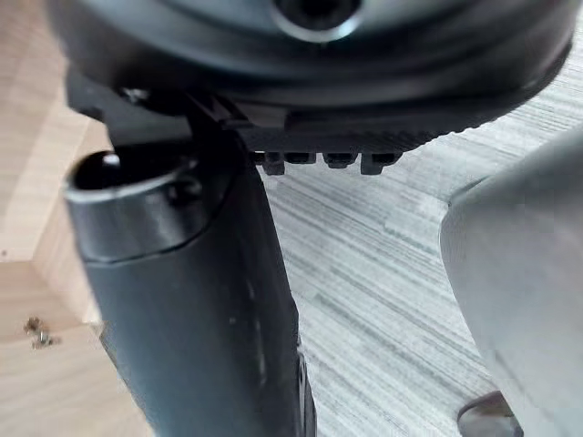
What's the depth to the point at (322,340), in metres? A rough figure will do. Number only.
Answer:
0.62
Let me check the distance from the point at (422,152) to the point at (320,78). Report lengths in metres. A rough figure will do. Number only.
Answer:
0.59
What distance separates the point at (273,412) from the camera, in metres? A rough figure will do. Number only.
Answer:
0.07
How far from the camera would you say the point at (422,152) is, in metres? A rough figure will do. Number only.
Answer:
0.56
From where the camera stands, is the point at (343,235) or the point at (320,78) closer?
Answer:
point at (320,78)
Can you estimate how far the point at (343,235) is from the point at (273,412), in metres? A rough figure will do. Number only.
Answer:
0.56
Camera-to-point at (263,315) range, in metres? A rough figure will do. Number only.
Answer:
0.06
